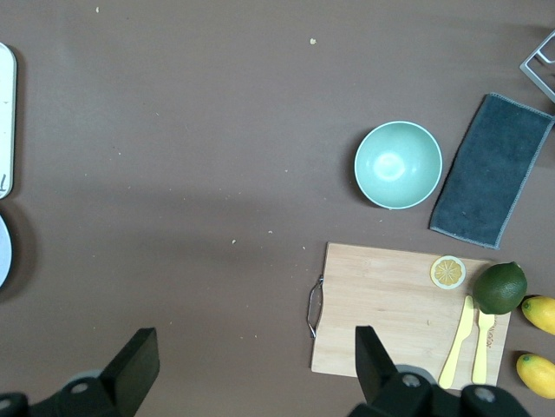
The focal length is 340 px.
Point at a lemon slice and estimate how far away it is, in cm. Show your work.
Pixel: (447, 273)
Edges: (430, 272), (465, 272)
Size in the image = 465 − 430 = 35 px
Actual size ≈ 5.9 cm
Distance = focal length × actual size / size in the image = 340 × 5.9 / 35 = 57.3 cm
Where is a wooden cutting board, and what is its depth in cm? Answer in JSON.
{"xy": [380, 288], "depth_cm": 57.7}
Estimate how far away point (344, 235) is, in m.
0.582
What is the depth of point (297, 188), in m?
0.575
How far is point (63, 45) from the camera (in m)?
0.561
